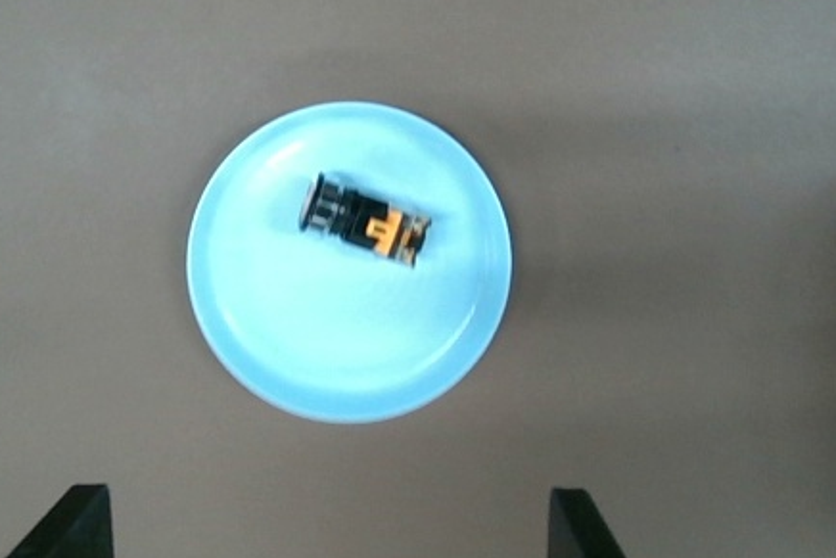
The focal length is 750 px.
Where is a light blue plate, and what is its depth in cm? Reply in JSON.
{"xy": [342, 334], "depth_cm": 44.5}
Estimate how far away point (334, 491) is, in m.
0.467
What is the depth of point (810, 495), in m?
0.478
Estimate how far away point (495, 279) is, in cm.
43.3
